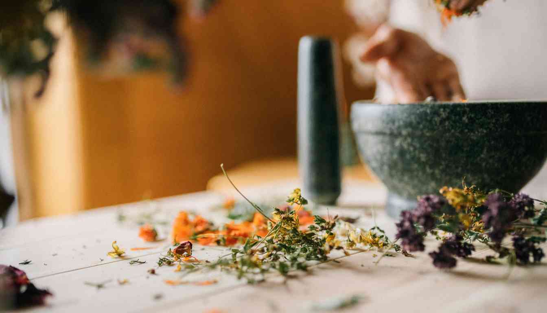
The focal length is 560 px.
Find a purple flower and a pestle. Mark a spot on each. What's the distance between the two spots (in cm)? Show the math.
Purple flower: pixel (498, 216), depth ~ 35.7 cm
Pestle: pixel (319, 120), depth ~ 57.6 cm
Difference in the image plane ~ 12.2 cm
Depth difference = 57.6 - 35.7 = 21.9 cm
Distance = sqrt(difference in the image plane**2 + depth difference**2) = sqrt(12.2**2 + 21.9**2) = 25.1 cm
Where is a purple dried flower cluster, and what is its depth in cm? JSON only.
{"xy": [419, 219], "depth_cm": 37.4}
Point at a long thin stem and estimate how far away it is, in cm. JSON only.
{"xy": [244, 196], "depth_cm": 40.1}
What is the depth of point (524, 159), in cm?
45.6
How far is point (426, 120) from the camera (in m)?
0.461
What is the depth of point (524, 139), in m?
0.449
